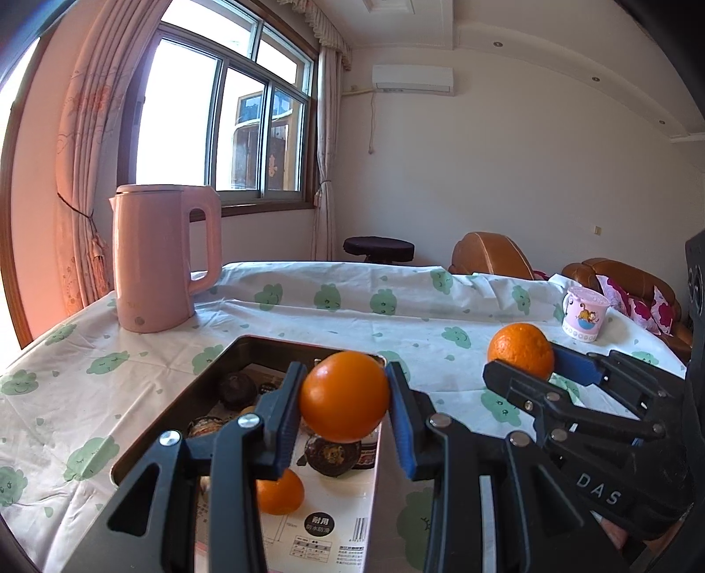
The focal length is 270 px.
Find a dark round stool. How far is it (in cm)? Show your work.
Pixel: (379, 249)
Edges: (342, 247), (414, 253)
Size in the image = √((414 − 342)² + (253 − 247)²) = 72 px
Real size ≈ 57.8 cm
Depth = focal length × real size / size in the image = 270 × 57.8 / 72 = 216.8 cm
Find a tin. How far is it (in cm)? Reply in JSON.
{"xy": [185, 397], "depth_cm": 17.0}
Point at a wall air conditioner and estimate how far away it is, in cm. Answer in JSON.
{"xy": [412, 79], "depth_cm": 181.7}
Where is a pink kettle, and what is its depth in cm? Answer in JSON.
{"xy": [163, 258], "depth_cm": 31.7}
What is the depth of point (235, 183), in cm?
150.4
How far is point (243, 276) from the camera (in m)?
0.443
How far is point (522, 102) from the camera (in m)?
1.637
